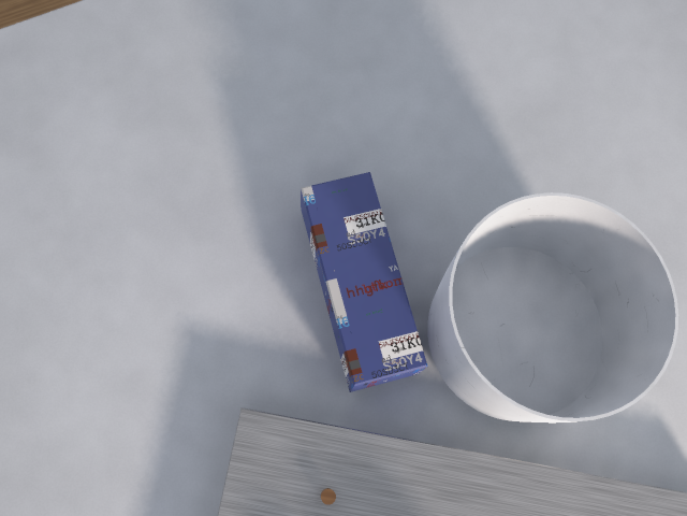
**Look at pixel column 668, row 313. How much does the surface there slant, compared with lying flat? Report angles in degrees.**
89

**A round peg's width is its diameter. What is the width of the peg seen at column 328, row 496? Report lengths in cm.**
0.6

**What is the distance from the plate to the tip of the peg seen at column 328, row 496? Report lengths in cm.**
0.7

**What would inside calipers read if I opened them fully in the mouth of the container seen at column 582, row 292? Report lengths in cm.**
8.6

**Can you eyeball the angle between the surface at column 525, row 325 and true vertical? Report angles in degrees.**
90

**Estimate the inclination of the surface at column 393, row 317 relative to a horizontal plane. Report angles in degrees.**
0

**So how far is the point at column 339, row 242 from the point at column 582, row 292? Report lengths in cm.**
11.9

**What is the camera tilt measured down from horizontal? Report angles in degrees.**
74

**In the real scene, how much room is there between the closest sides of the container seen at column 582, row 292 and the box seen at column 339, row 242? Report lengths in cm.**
0.7

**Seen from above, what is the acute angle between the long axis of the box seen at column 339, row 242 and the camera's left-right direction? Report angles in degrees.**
75

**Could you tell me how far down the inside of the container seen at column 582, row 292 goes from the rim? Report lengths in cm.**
6.1

